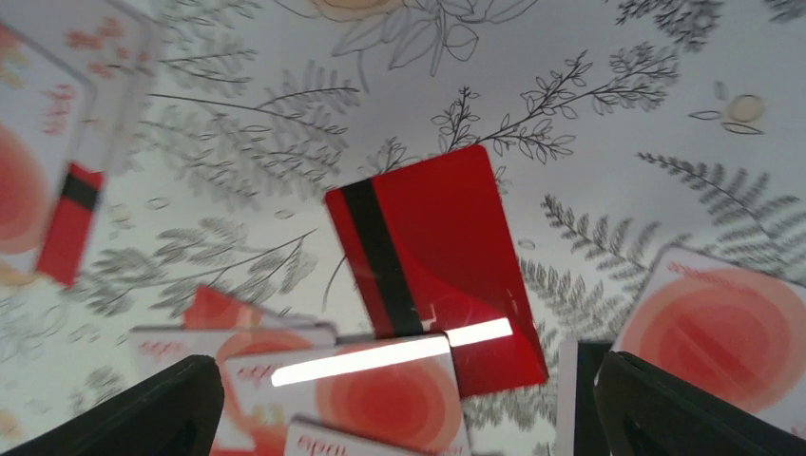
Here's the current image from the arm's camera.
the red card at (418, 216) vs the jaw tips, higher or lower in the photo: Higher.
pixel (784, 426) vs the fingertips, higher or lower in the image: Lower.
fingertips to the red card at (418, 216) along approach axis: 2 in.
